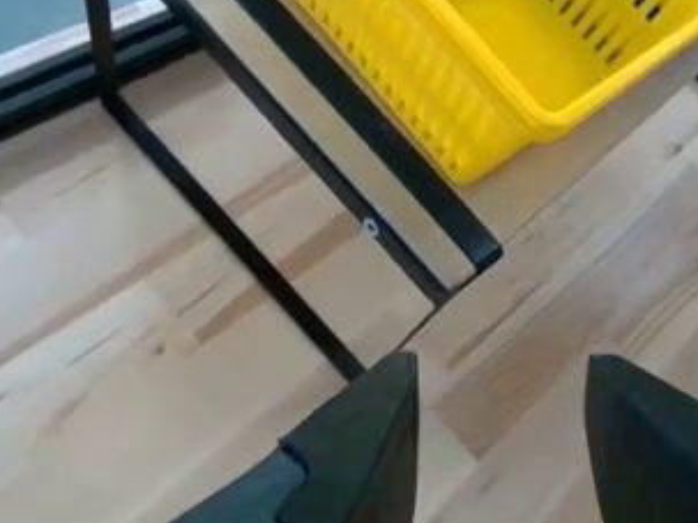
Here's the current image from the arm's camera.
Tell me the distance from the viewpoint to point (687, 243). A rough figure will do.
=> 49 centimeters
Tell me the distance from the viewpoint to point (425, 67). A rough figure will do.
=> 24 centimeters
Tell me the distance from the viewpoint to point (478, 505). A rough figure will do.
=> 37 centimeters
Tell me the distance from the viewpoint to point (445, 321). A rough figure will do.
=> 41 centimeters
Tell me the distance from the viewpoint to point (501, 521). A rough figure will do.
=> 37 centimeters
